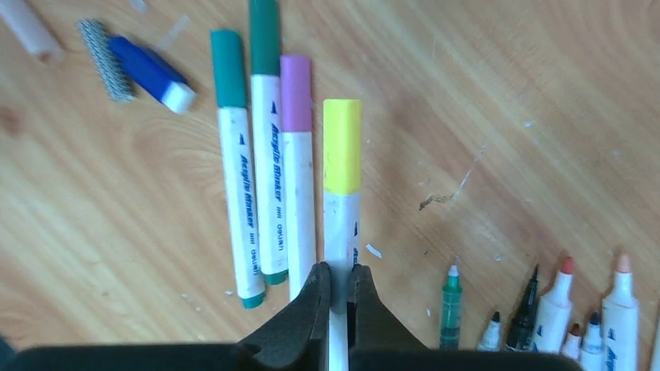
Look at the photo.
Would the small yellow pen cap at [340, 110] go between two walls 3 cm apart? (yes/no)
Yes
The small yellow pen cap at [340, 110]: how long? Report lengths in cm.
2.9 cm
The small yellow pen cap at [340, 110] or the dark green cap at [258, 19]: which one is nearer the camera?
The small yellow pen cap
